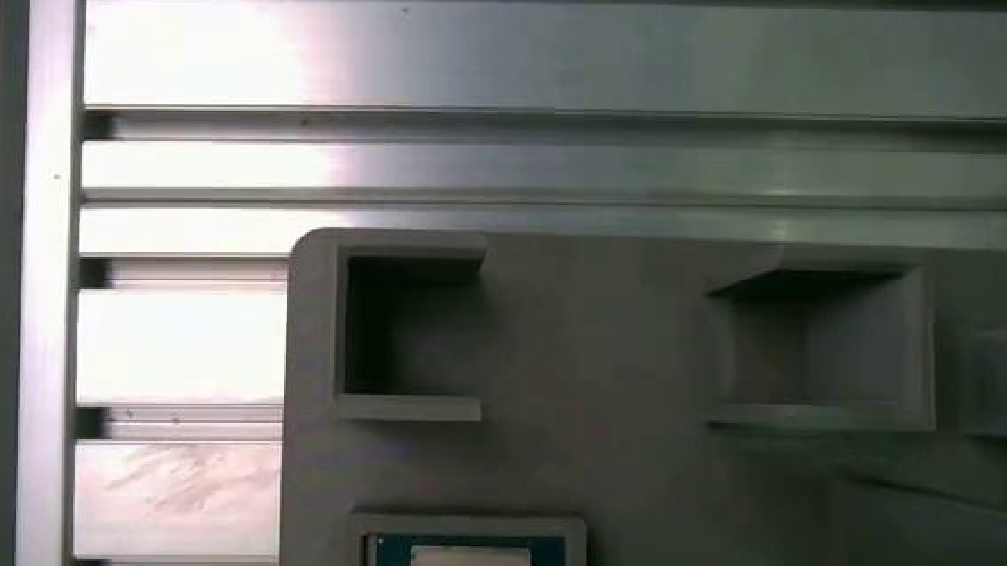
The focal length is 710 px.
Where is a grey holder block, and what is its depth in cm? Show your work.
Position in the image: (823, 332)
Edge pixels: (716, 339), (931, 339)
Size in pixels = 931 - 716 = 215 px
Real size ~ 4.8 cm
Depth = focal length * real size / size in pixels = 710 * 4.8 / 215 = 15.9 cm
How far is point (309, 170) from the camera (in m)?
0.191
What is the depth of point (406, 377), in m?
0.183
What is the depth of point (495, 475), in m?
0.182
